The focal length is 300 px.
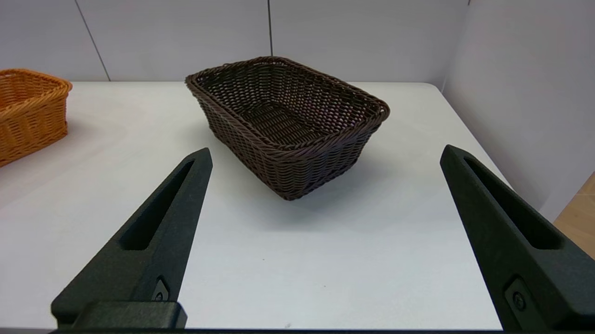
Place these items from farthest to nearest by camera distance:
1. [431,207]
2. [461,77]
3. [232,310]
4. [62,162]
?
[461,77] → [62,162] → [431,207] → [232,310]

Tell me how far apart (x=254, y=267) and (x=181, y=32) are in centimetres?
53.9

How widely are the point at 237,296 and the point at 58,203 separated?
0.923 ft

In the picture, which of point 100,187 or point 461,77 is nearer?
point 100,187

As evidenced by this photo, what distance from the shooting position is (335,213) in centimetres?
36.0

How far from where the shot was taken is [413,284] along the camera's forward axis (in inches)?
11.15

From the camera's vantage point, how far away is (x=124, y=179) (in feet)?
1.37

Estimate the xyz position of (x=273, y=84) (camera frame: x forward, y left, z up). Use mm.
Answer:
(551, 45, 155)

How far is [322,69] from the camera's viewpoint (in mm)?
664

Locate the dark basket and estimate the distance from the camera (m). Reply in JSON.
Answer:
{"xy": [287, 120], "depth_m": 0.519}

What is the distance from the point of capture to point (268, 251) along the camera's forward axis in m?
0.32

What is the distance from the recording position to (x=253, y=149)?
35.5 cm

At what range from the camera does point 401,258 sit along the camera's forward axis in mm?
307

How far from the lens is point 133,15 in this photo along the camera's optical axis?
602 mm

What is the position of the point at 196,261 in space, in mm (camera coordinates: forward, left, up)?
(310, 105, -96)

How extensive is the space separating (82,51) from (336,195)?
2.167 feet

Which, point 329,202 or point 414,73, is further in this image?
point 414,73

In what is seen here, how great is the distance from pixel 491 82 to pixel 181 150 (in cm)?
51.7
